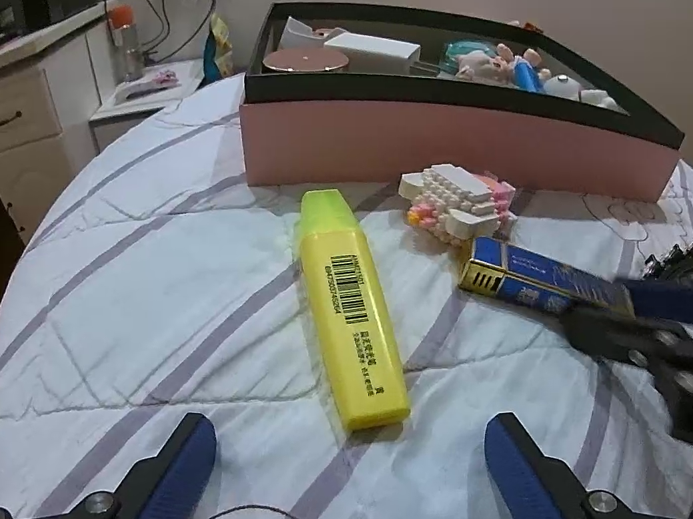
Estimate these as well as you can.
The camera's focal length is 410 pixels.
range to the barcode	143 millimeters
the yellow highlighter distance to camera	135 millimeters
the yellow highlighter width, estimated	24 millimeters
